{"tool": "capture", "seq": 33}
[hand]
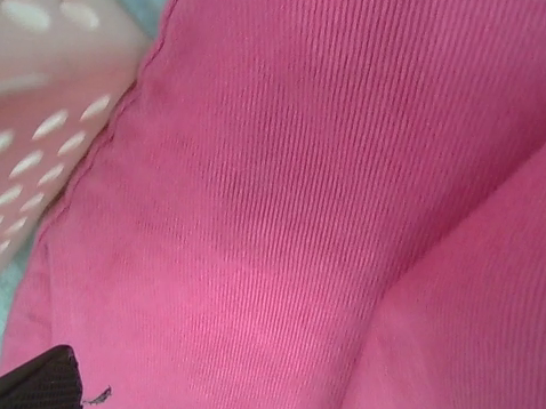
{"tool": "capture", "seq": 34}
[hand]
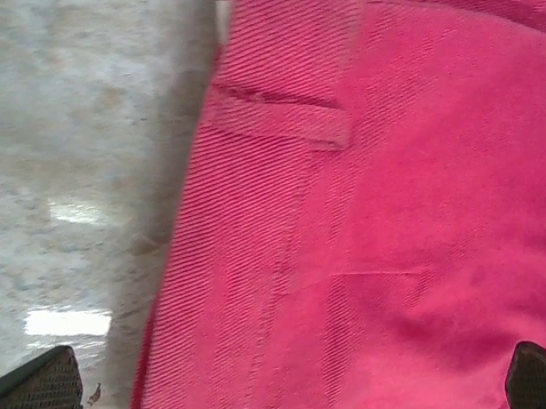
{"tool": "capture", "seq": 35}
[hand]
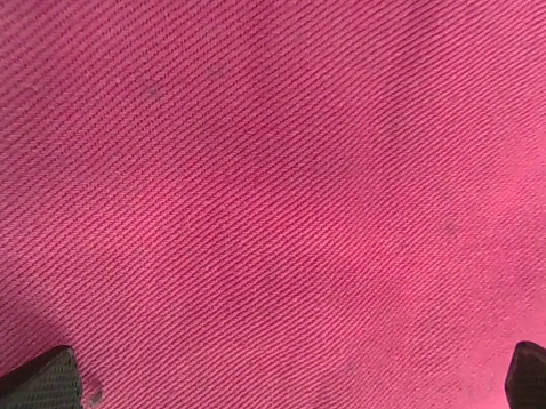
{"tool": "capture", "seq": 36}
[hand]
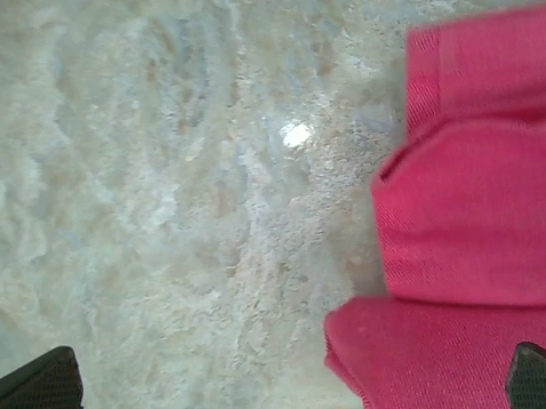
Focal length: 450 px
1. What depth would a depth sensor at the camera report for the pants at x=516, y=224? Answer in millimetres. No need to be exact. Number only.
185
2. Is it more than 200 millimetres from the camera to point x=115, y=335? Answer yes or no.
Yes.
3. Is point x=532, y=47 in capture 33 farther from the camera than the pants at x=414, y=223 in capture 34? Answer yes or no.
No.
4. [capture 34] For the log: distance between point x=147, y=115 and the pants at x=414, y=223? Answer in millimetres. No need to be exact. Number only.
116
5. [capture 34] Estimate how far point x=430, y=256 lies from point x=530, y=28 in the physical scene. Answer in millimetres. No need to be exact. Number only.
106
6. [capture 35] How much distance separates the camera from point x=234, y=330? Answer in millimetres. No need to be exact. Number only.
107
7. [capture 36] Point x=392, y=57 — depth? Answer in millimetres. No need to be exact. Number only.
210
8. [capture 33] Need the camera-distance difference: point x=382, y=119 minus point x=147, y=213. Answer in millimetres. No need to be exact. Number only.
-36
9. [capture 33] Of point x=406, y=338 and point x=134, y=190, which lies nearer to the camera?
point x=406, y=338
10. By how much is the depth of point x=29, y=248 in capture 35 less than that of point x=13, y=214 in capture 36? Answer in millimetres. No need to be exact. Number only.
231
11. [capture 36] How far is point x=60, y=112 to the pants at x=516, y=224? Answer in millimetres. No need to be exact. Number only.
263
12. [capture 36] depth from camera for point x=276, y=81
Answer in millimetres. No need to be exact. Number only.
232
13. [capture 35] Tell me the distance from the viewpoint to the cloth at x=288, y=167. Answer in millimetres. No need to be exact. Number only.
100
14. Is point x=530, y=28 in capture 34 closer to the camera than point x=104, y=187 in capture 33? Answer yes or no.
No.
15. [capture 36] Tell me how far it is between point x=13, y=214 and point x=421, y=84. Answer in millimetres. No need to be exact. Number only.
287
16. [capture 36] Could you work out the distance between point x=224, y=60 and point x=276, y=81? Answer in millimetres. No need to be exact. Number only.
31
